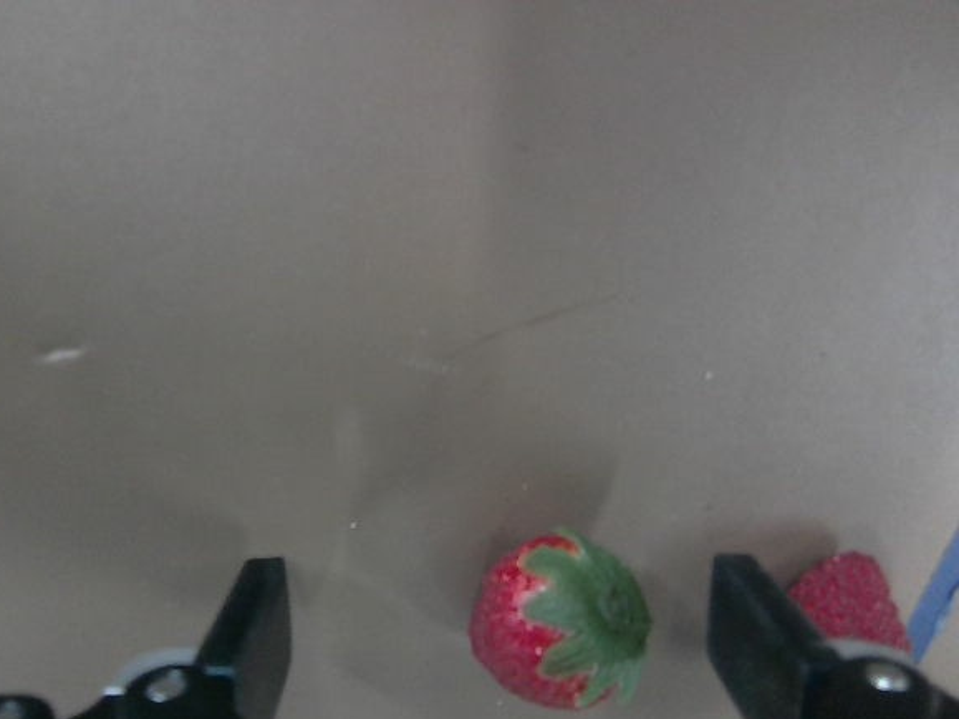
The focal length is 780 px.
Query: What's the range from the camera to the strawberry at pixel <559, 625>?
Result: About 130 millimeters.
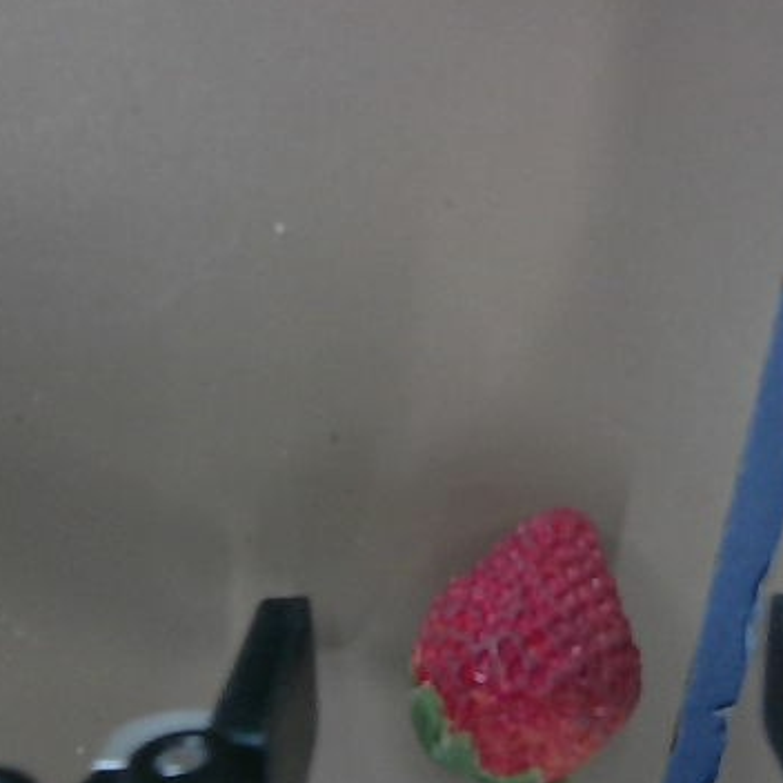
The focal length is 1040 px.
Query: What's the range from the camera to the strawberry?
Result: About 138 millimeters.
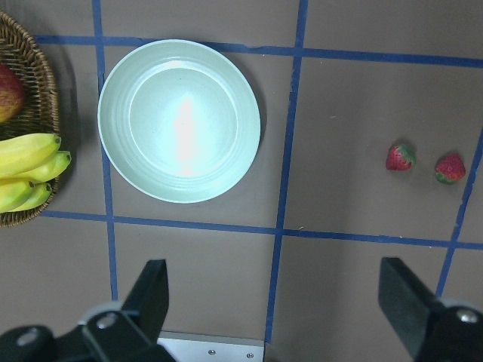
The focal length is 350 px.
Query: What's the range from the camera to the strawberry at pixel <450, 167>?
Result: About 422 millimeters.
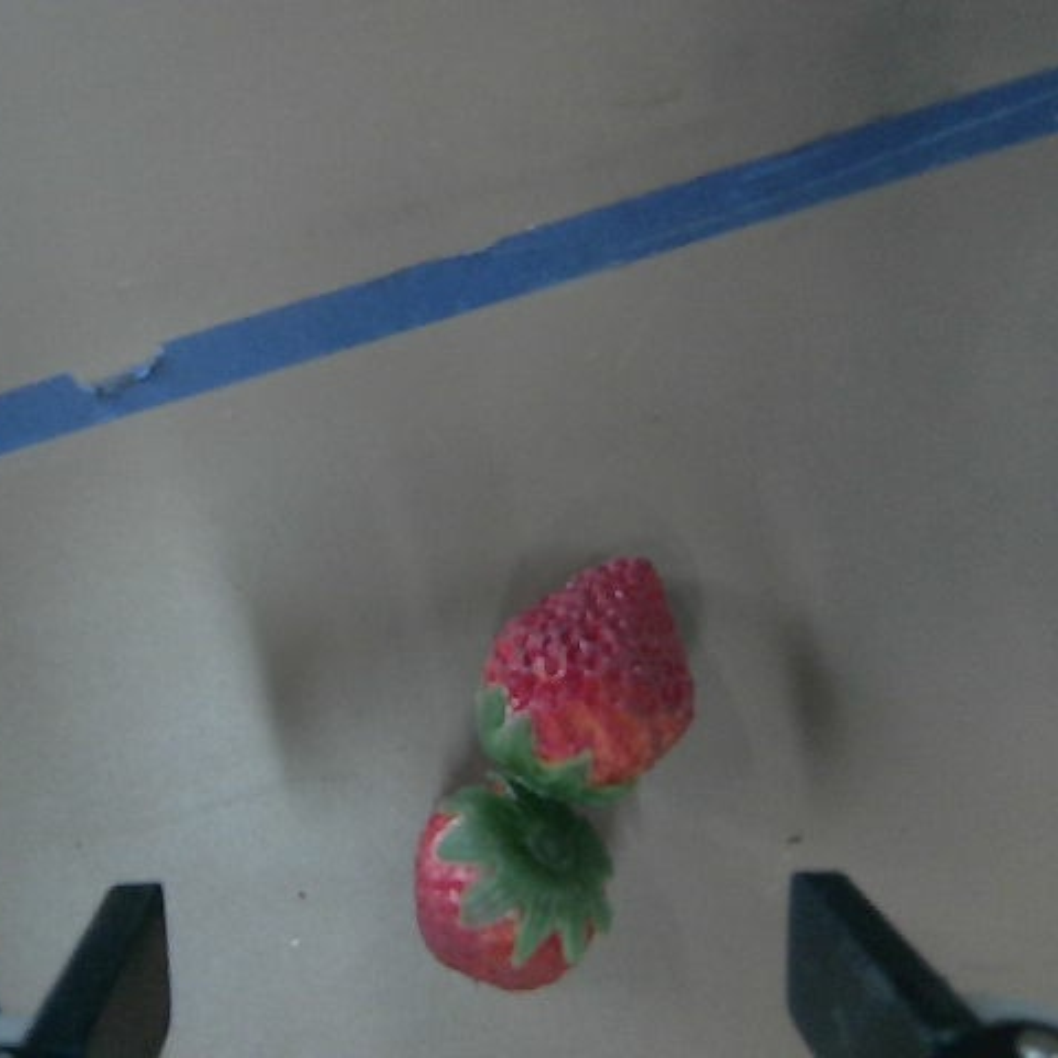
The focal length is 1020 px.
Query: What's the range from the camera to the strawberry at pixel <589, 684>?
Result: About 151 millimeters.
